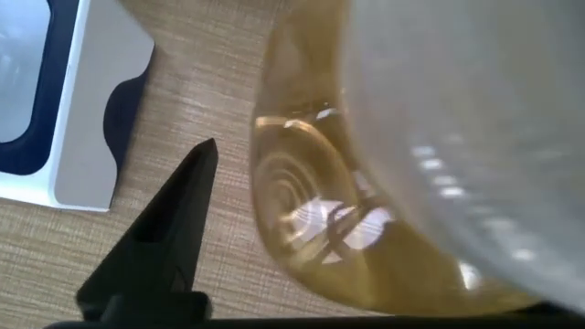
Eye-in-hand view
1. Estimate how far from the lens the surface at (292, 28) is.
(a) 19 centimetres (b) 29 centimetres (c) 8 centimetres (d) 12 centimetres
(a) 19 centimetres
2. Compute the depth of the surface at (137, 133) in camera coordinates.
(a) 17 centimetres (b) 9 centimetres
(a) 17 centimetres
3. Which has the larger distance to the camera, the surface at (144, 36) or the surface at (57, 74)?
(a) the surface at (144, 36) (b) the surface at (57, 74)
(a) the surface at (144, 36)
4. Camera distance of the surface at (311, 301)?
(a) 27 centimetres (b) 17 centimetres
(b) 17 centimetres
